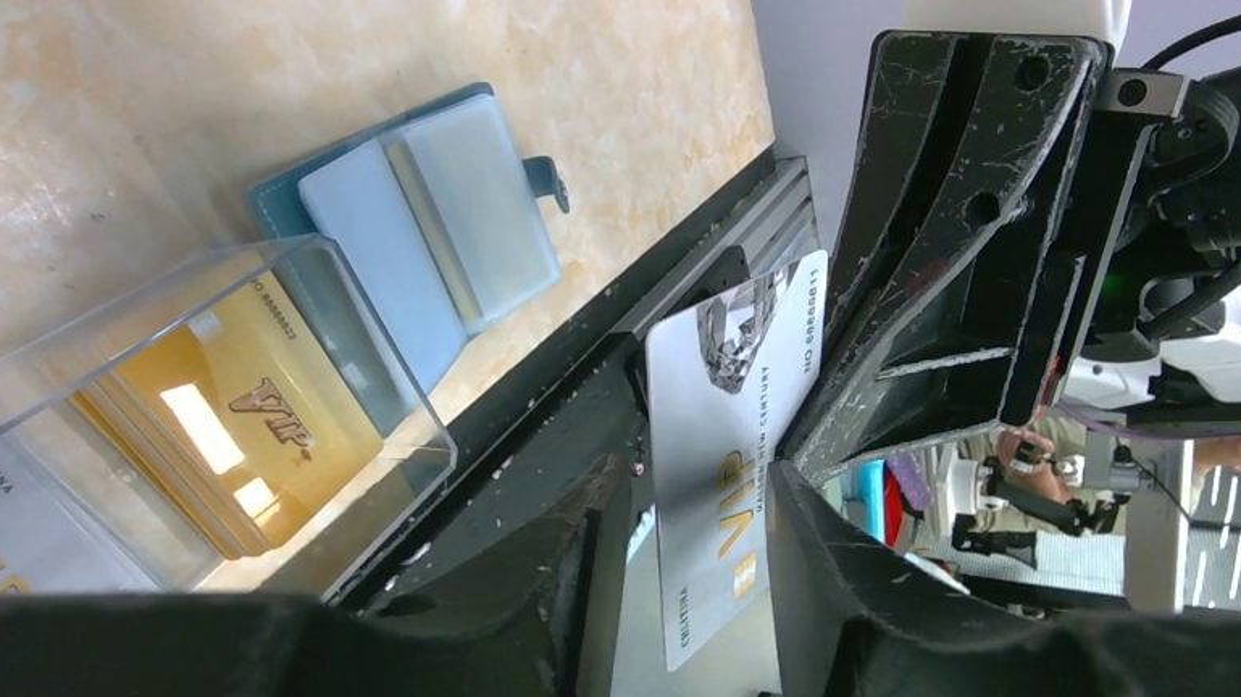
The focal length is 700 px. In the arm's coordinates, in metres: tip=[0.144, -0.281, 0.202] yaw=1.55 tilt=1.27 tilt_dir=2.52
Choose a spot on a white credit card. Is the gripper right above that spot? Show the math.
White credit card: at (723, 438)
Where the gripper would land: (692, 477)
Gap right in the picture ≈ -0.004 m
Gap up in the picture ≈ 0.009 m
Picture right, in the arm's axes = (cos(yaw), sin(yaw)) = (cos(1.55), sin(1.55)) = (0.021, 1.000)
Picture up, in the arm's axes = (-sin(yaw), cos(yaw)) = (-1.000, 0.021)
Move = gap right × picture right + gap up × picture up = -0.004 × (0.021, 1.000) + 0.009 × (-1.000, 0.021) = (-0.009, -0.004) m
Target = tip + move = (0.144, -0.281) + (-0.009, -0.004) = (0.135, -0.285) m
Distance to move = √((-0.009)² + (-0.004)²) = 0.010 m
Lined up (within 0.02 m)? 0.010 < 0.02, so yes
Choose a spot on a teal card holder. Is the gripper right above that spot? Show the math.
Teal card holder: at (433, 212)
Where the gripper would land: (692, 477)
Gap right in the picture ≈ 0.078 m, after correcting for the viewing angle (in raw pixels, the point is left of the landing spot)
Gap up in the picture ≈ 0.102 m
Picture right, in the arm's axes = (cos(yaw), sin(yaw)) = (cos(1.55), sin(1.55)) = (0.021, 1.000)
Picture up, in the arm's axes = (-sin(yaw), cos(yaw)) = (-1.000, 0.021)
Move = gap right × picture right + gap up × picture up = 0.078 × (0.021, 1.000) + 0.102 × (-1.000, 0.021) = (-0.100, 0.080) m
Target = tip + move = (0.144, -0.281) + (-0.100, 0.080) = (0.044, -0.201) m
Distance to move = √((-0.100)² + 0.080²) = 0.128 m
Lined up (within 0.02 m)? 0.128 ≥ 0.02, so no
